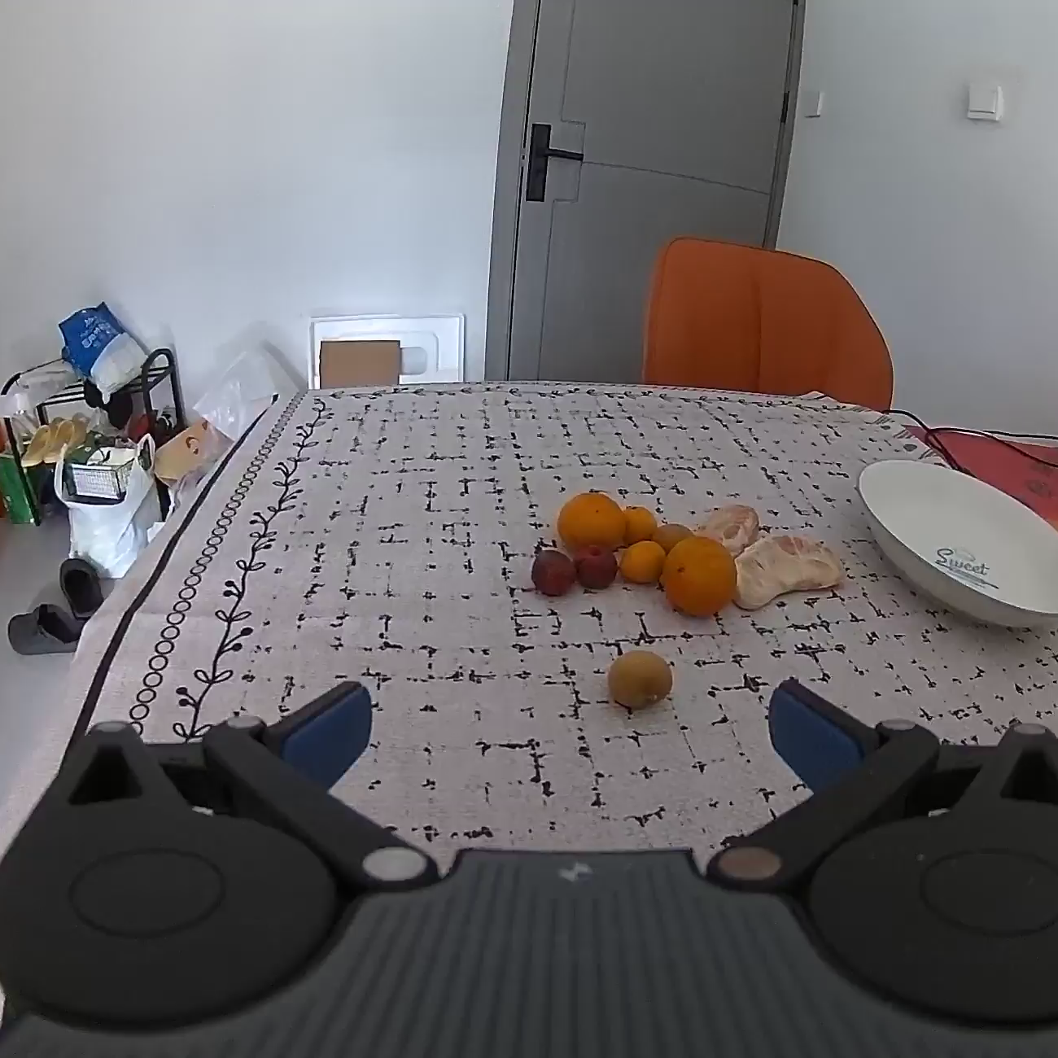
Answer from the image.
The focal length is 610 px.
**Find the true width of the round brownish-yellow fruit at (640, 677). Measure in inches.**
About 1.1 inches.

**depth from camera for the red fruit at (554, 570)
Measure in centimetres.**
32.1 centimetres or so.

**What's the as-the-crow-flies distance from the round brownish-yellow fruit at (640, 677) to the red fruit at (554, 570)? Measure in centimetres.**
Looks like 8.6 centimetres.

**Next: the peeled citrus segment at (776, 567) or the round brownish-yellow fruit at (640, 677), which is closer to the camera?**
Looks like the round brownish-yellow fruit.

